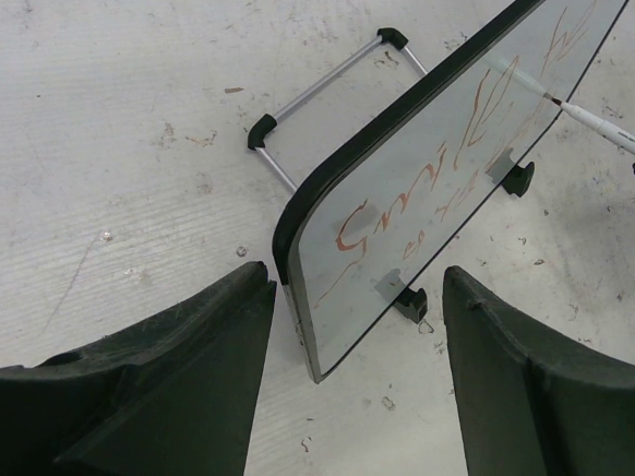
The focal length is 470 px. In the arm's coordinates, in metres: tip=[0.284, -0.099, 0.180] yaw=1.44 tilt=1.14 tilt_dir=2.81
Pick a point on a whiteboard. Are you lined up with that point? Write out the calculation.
Whiteboard: at (381, 205)
Going straight down, the gripper lands at: (335, 277)
Gap right in the image: about 0.010 m
Gap up in the image: about 0.024 m
Image right, in the arm's axes = (cos(yaw), sin(yaw)) = (cos(1.44), sin(1.44)) = (0.130, 0.991)
Image up, in the arm's axes = (-sin(yaw), cos(yaw)) = (-0.991, 0.130)
Move = gap right * image right + gap up * image up = 0.010 * (0.130, 0.991) + 0.024 * (-0.991, 0.130) = (-0.022, 0.013) m
Target = tip + move = (0.284, -0.099) + (-0.022, 0.013) = (0.262, -0.086) m
Distance to move = sqrt((-0.022)^2 + 0.013^2) = 0.026 m
Lined up (within 0.02 m)? 0.026 >= 0.02, so no
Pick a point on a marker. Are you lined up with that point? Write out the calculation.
Marker: at (612, 132)
Going straight down, the gripper lands at: (335, 277)
Gap right in the image: about 0.197 m
Gap up in the image: about 0.104 m
Image right, in the arm's axes = (cos(yaw), sin(yaw)) = (cos(1.44), sin(1.44)) = (0.130, 0.991)
Image up, in the arm's axes = (-sin(yaw), cos(yaw)) = (-0.991, 0.130)
Move = gap right * image right + gap up * image up = 0.197 * (0.130, 0.991) + 0.104 * (-0.991, 0.130) = (-0.077, 0.209) m
Target = tip + move = (0.284, -0.099) + (-0.077, 0.209) = (0.207, 0.110) m
Distance to move = sqrt((-0.077)^2 + 0.209^2) = 0.223 m
Lined up (within 0.02 m)? 0.223 >= 0.02, so no
